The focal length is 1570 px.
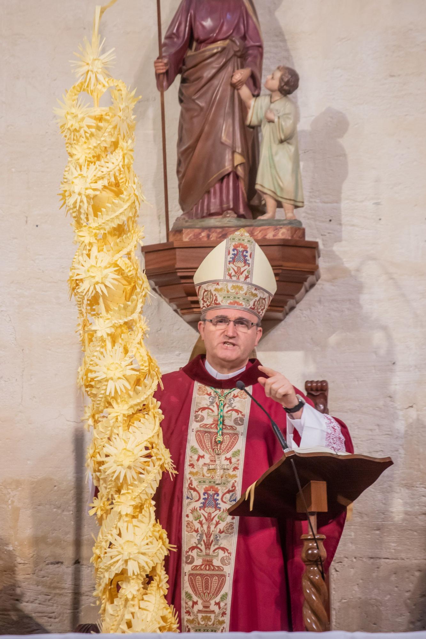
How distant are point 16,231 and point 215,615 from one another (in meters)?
4.07

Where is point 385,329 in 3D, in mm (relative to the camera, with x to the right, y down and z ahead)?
(1025, 58, 9320)

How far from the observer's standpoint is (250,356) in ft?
27.7

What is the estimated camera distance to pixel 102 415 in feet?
16.0

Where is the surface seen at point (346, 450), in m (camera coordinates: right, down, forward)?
(0.54, 0.53, 6.36)

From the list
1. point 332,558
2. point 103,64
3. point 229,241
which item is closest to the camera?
point 103,64

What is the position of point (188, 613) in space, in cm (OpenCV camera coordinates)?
(-10, 120, 639)

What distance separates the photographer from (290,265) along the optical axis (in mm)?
8289

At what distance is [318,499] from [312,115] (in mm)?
5180

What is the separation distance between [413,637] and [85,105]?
219 cm

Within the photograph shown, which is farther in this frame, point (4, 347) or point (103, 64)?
point (4, 347)

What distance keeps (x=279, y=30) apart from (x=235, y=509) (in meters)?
5.21

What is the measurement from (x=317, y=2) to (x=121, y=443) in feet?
20.3

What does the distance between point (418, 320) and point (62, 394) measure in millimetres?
2178

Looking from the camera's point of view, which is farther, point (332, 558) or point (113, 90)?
point (332, 558)

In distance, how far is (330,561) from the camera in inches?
235

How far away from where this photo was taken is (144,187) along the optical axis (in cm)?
993

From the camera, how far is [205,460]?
22.4 ft

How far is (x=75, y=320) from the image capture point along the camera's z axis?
32.0 feet

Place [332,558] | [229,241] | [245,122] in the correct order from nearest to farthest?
1. [332,558]
2. [229,241]
3. [245,122]

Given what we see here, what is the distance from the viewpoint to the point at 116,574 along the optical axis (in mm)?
4504

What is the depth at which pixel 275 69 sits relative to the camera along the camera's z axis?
9.12 meters

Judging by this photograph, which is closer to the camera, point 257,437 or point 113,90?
point 113,90
